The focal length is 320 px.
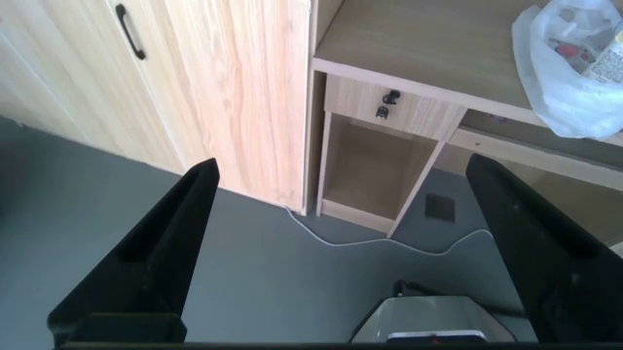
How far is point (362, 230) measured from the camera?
120.3 cm

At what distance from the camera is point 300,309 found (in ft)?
3.416

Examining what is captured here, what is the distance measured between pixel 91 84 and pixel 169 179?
1.488ft

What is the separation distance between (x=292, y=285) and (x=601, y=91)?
36.40 inches

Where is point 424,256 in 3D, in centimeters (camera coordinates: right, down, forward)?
(41.6, 26.6, 115.6)

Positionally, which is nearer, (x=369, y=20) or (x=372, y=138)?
(x=369, y=20)

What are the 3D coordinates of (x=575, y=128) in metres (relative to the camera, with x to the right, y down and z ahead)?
(0.461, -0.095, 0.549)

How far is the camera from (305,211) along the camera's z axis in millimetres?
1162

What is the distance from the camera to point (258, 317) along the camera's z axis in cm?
102.2

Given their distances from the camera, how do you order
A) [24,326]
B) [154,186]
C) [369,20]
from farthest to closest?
[154,186]
[24,326]
[369,20]

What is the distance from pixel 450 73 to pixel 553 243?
2.070 feet

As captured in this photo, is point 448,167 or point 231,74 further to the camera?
point 448,167

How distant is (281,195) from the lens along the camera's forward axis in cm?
109.9

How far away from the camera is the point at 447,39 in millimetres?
697

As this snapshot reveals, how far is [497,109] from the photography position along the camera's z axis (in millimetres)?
603

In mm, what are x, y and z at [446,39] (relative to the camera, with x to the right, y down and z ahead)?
(300, -317, 697)

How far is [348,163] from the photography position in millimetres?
1207

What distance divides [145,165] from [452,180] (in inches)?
50.60

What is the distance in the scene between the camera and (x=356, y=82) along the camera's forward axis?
2.165ft

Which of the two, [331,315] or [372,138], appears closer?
[331,315]

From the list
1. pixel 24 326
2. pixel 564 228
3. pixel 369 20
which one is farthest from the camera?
pixel 24 326

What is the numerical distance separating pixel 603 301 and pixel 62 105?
1.441 meters

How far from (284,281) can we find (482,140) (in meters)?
0.746
